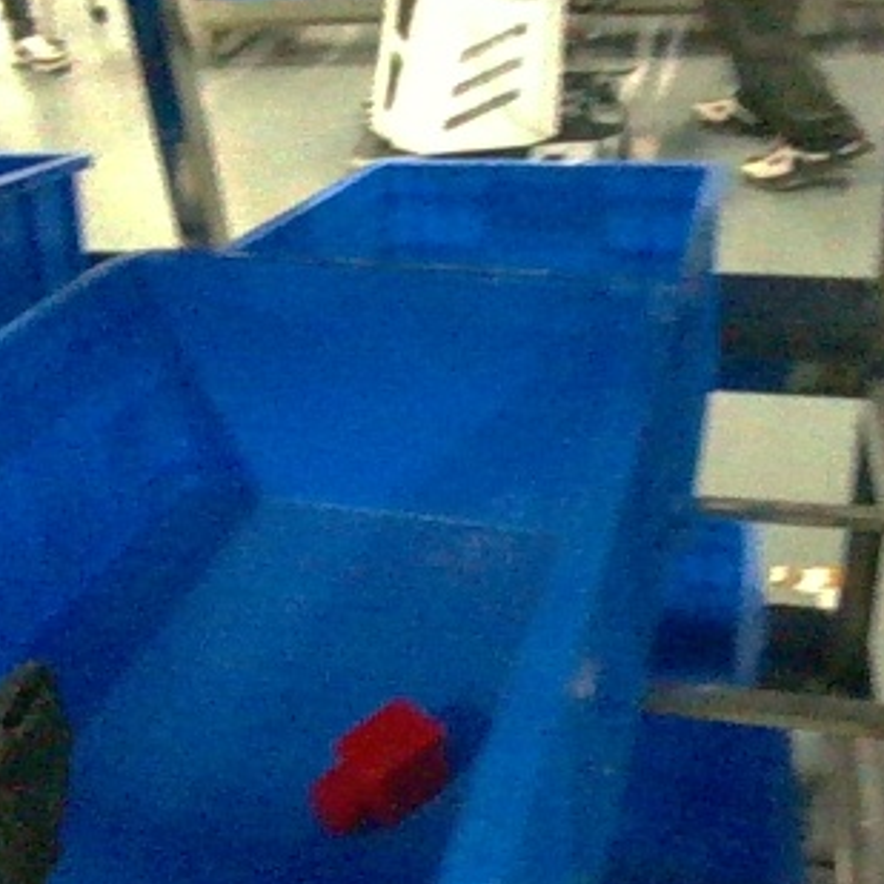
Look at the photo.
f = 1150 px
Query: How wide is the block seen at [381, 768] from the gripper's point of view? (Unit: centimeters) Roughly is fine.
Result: 4
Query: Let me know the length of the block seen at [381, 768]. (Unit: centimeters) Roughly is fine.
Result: 6
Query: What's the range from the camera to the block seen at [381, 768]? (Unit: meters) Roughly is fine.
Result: 0.47
